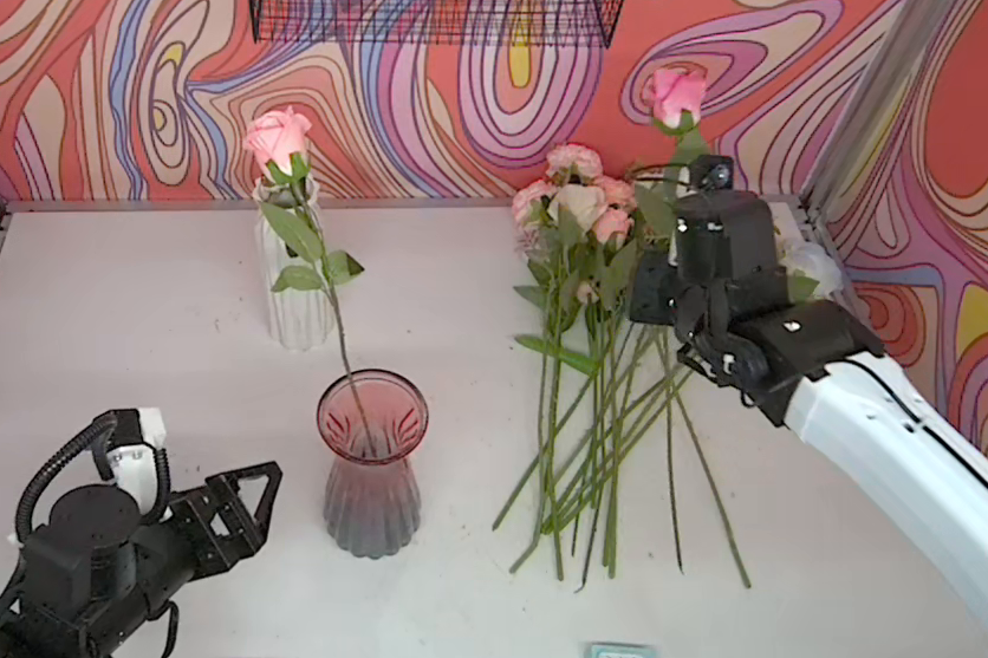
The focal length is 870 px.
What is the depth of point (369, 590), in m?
0.886
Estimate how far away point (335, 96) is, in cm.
115.4
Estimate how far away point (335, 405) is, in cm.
78.8
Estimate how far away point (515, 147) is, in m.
1.220
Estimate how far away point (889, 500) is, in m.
0.513
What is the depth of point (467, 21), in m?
1.082
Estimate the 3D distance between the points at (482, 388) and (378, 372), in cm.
27.4
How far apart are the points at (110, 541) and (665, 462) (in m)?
0.533
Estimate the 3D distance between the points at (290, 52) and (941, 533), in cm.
86.8
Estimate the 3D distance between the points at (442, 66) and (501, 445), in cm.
49.1
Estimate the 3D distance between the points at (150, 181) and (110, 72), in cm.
18.1
